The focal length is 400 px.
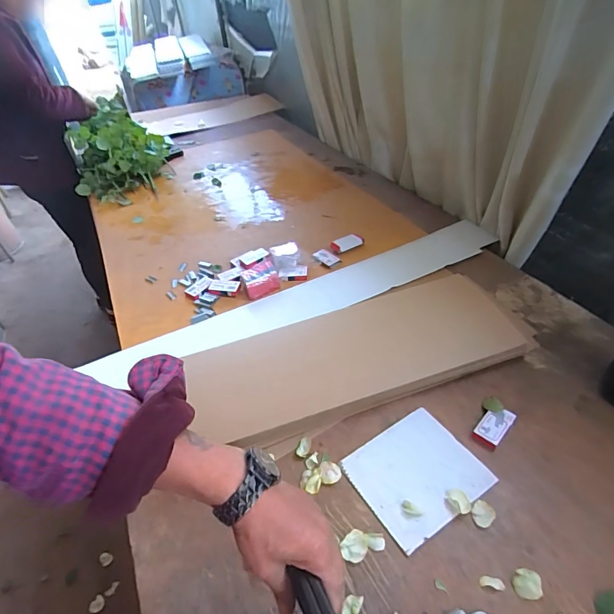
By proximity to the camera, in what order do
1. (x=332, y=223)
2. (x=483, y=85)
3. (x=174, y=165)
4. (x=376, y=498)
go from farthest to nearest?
1. (x=174, y=165)
2. (x=332, y=223)
3. (x=483, y=85)
4. (x=376, y=498)

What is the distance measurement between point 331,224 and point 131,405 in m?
0.873

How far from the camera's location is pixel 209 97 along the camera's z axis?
2.042 meters

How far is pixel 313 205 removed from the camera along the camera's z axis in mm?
1224

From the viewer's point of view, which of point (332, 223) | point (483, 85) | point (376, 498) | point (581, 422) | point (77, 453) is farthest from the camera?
point (332, 223)

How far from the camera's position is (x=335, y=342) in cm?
72.6

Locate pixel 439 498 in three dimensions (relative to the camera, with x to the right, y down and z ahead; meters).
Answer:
(0.185, 0.268, 0.549)

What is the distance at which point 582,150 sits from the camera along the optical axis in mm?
687

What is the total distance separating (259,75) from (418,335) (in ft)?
5.642

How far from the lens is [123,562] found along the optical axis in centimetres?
117.5

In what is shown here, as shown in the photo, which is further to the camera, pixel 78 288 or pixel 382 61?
pixel 78 288

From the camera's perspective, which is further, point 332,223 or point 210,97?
point 210,97

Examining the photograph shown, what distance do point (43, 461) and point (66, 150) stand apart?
4.500 feet

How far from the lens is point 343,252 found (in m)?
1.010

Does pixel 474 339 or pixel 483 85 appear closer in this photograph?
pixel 474 339

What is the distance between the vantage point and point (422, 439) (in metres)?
0.621

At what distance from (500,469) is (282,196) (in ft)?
3.253

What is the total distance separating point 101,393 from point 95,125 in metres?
1.328

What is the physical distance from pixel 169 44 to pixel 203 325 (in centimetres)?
196.7

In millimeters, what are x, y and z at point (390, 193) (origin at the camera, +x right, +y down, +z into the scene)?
(256, -348, 1246)

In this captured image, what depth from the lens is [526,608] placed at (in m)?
0.451

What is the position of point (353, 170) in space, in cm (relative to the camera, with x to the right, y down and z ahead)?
(16.2, -46.8, 139.6)

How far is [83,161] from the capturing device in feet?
4.503
